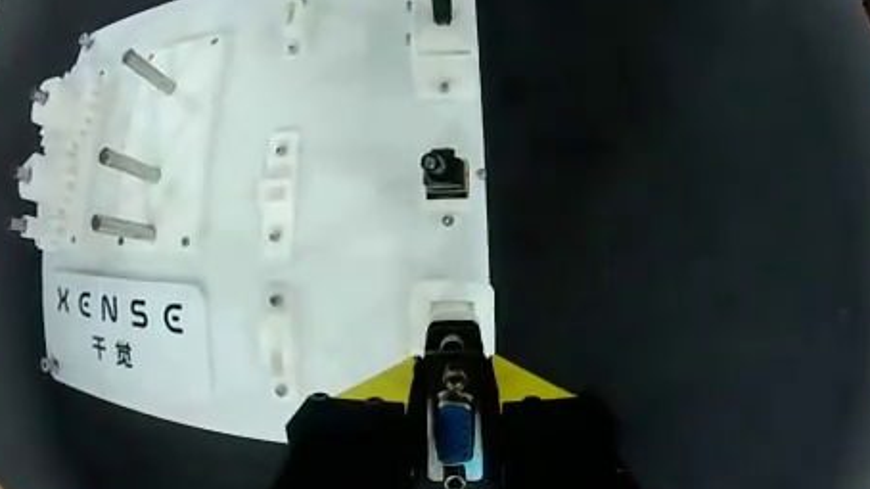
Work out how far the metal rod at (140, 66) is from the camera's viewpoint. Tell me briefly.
Seen from the camera, the metal rod at (140, 66) lies at a depth of 13.8 cm.
